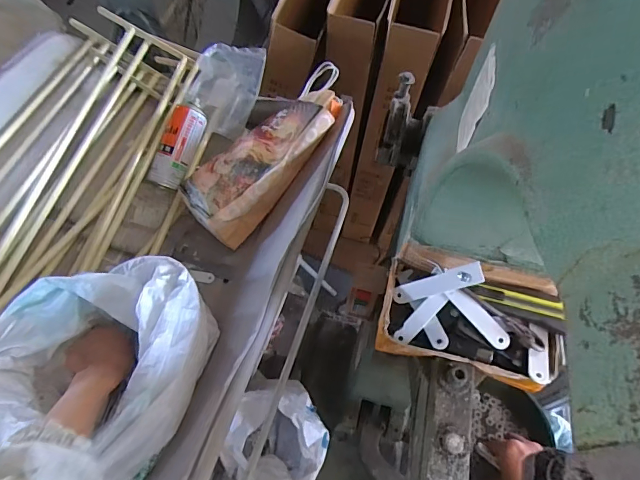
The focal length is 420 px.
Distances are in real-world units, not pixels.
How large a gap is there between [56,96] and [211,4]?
53.19 inches

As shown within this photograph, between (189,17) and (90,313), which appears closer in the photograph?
(90,313)

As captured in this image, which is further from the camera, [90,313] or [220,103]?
[220,103]

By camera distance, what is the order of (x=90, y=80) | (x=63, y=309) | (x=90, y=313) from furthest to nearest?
(x=90, y=80)
(x=90, y=313)
(x=63, y=309)

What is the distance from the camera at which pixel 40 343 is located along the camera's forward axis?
1.775 feet

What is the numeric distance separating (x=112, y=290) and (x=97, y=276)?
0.026 metres

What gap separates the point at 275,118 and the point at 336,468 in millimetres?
933

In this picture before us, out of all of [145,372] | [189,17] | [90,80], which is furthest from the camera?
[189,17]

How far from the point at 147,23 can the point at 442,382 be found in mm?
1408

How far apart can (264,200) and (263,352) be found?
2.288 ft

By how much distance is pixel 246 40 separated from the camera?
2203mm

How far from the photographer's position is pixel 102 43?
880 mm

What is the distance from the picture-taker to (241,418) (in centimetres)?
106.7

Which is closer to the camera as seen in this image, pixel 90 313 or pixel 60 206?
pixel 90 313

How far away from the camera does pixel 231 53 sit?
0.838 meters

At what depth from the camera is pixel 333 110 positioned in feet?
2.536

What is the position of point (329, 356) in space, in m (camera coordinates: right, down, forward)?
(0.032, 0.372, 1.336)

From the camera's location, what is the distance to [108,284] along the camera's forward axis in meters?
0.548

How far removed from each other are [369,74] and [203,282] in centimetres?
64.2

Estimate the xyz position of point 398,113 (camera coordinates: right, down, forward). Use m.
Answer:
(0.112, -0.180, 0.597)

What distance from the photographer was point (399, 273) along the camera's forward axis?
0.482 meters

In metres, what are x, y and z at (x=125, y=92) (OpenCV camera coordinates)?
(-0.412, -0.312, 0.884)

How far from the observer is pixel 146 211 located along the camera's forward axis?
0.815 meters
